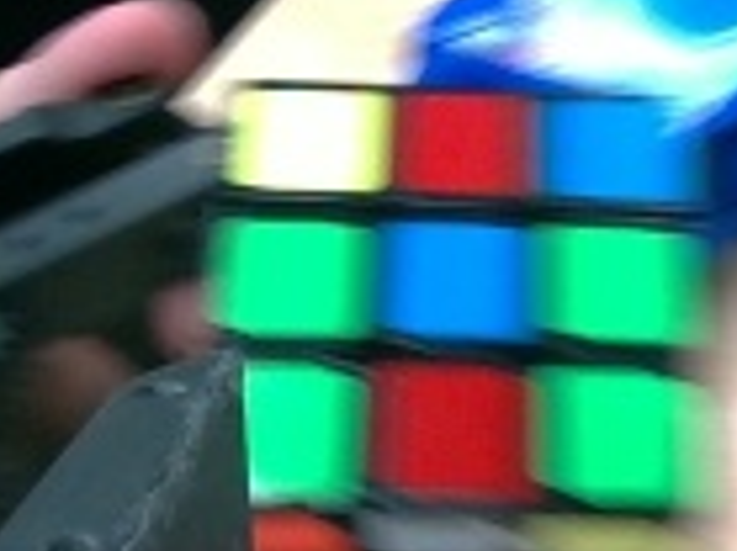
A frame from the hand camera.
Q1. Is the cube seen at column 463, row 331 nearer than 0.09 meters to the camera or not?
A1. no

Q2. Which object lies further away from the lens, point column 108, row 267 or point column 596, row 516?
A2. point column 108, row 267

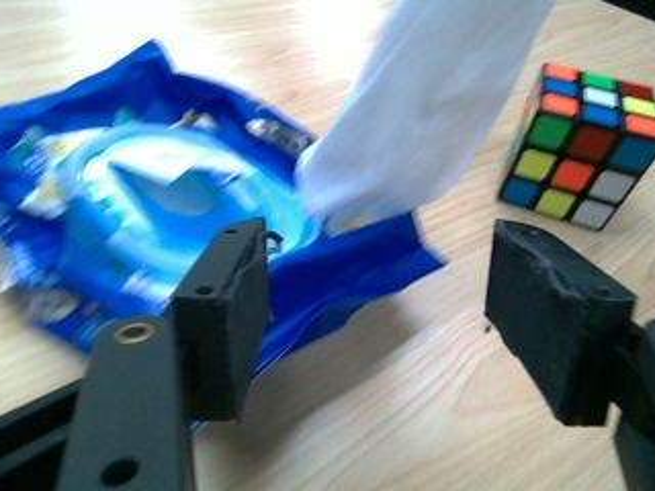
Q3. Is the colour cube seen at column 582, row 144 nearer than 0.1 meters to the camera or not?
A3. no

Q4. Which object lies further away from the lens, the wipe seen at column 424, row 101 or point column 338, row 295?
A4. point column 338, row 295

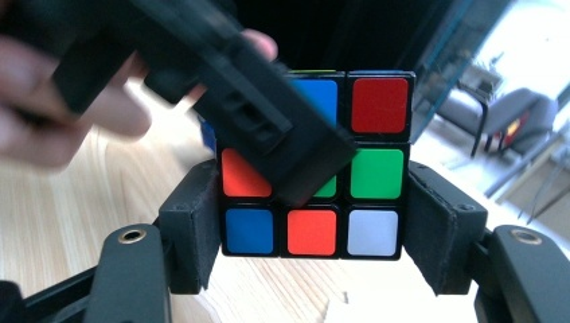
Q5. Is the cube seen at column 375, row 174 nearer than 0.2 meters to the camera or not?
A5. yes

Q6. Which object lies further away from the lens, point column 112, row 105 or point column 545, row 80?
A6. point column 545, row 80

